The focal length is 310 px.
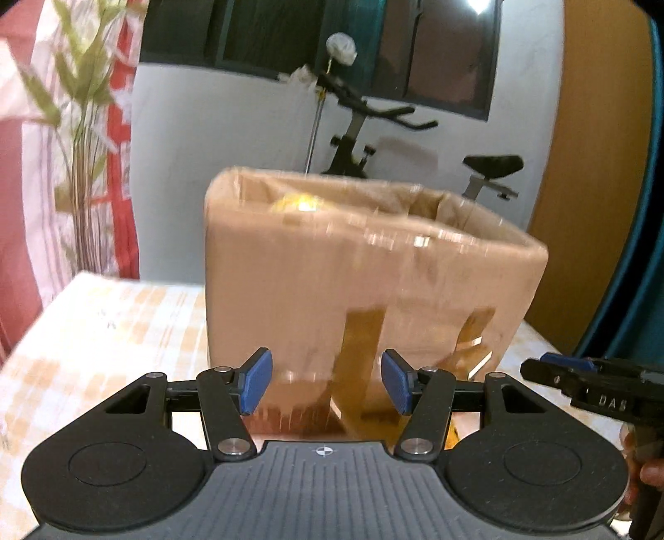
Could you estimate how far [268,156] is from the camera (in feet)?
4.72

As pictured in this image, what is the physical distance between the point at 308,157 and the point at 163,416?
70.18 inches

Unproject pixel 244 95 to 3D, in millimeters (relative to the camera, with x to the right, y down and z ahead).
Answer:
(-359, -821, 1173)

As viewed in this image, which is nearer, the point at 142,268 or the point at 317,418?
the point at 317,418

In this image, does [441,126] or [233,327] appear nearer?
[233,327]

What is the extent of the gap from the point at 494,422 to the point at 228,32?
1621 mm

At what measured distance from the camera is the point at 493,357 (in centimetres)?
29.2

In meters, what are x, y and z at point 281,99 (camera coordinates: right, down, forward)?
(-0.219, -0.906, 1.353)

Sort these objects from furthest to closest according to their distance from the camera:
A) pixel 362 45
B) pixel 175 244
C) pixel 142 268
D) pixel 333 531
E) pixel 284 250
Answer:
pixel 362 45
pixel 175 244
pixel 142 268
pixel 284 250
pixel 333 531

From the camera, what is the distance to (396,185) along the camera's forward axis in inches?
15.59

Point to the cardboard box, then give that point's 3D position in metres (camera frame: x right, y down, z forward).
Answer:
(365, 291), at (0.028, 0.007, 0.212)

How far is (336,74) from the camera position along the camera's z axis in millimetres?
1535

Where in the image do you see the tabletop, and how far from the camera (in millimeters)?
(104,332), 357 millimeters

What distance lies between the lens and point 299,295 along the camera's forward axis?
0.672 feet

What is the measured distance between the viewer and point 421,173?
1411mm

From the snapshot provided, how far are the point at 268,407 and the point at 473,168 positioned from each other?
113.3 centimetres

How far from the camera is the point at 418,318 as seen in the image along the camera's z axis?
235 millimetres

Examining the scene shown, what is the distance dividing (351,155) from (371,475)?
1398 mm

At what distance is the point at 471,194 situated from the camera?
1085 millimetres
